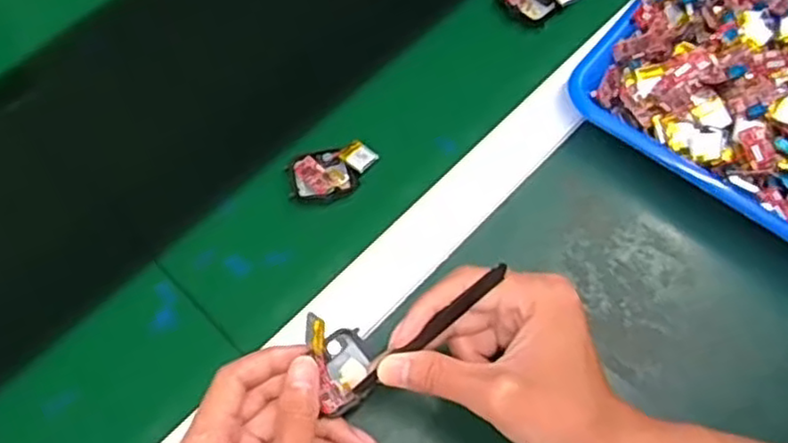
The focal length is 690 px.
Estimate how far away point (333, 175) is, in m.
0.472
